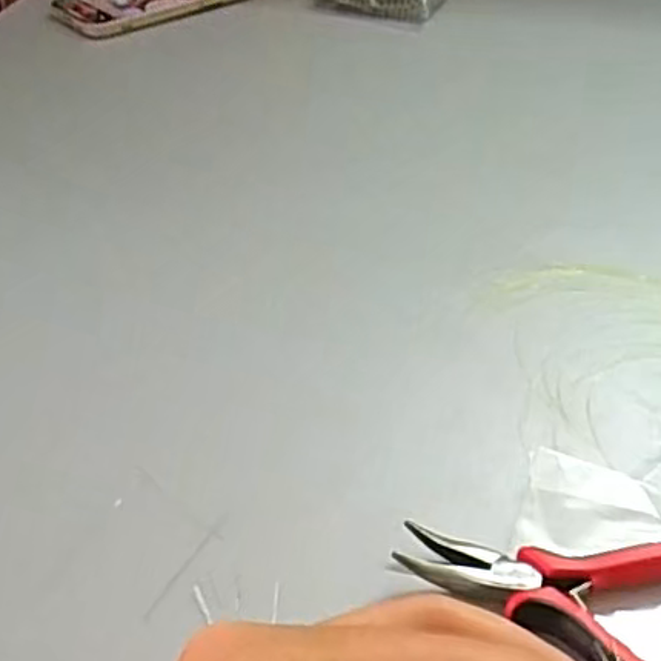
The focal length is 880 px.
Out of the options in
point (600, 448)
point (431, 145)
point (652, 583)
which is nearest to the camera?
point (652, 583)

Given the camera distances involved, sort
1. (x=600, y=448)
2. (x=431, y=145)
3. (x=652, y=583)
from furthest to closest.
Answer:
(x=431, y=145) > (x=600, y=448) > (x=652, y=583)

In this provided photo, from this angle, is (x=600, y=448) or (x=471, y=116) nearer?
(x=600, y=448)

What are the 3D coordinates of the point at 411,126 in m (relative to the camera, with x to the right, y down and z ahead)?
(0.057, -0.144, 0.637)

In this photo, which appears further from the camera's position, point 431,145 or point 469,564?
point 431,145

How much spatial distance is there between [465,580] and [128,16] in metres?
0.52

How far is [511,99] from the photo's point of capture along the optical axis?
0.64m

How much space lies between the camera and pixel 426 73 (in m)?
0.64

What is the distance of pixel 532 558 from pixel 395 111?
42.9cm

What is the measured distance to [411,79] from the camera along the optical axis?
63.5 cm

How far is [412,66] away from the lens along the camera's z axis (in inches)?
25.00

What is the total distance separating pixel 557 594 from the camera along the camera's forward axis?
260mm

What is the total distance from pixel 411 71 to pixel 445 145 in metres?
0.06

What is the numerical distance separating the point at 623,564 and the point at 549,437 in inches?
2.65

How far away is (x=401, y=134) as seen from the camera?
638 mm

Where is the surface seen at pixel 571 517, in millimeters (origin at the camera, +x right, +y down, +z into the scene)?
(78, 61, 288)

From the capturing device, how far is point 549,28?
2.136 feet

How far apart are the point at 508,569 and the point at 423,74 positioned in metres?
0.45

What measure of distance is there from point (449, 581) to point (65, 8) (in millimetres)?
534

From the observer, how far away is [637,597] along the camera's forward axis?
0.27 meters

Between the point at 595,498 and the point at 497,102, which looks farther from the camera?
the point at 497,102

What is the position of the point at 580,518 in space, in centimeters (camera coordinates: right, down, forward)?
(8.1, 6.1, 28.8)

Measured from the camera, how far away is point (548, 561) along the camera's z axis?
267mm
